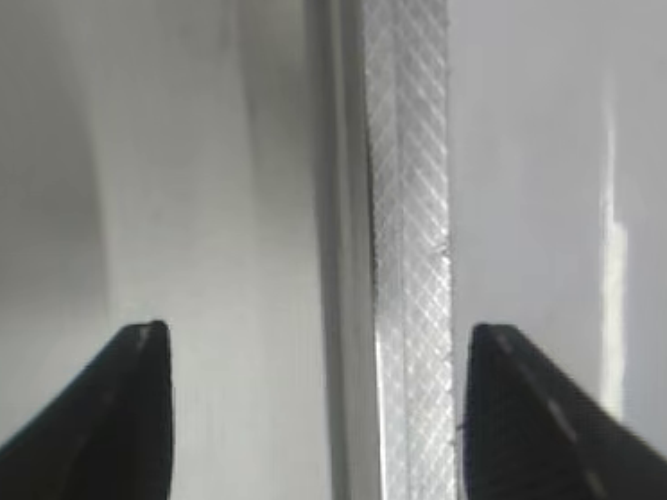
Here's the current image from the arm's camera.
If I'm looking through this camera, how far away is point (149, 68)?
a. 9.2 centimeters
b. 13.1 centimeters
b.
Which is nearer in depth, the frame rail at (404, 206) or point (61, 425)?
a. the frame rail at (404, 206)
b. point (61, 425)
b.
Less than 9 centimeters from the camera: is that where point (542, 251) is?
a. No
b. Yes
a.
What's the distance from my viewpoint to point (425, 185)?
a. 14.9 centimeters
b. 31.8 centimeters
a.
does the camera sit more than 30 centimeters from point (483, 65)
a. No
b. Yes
a.
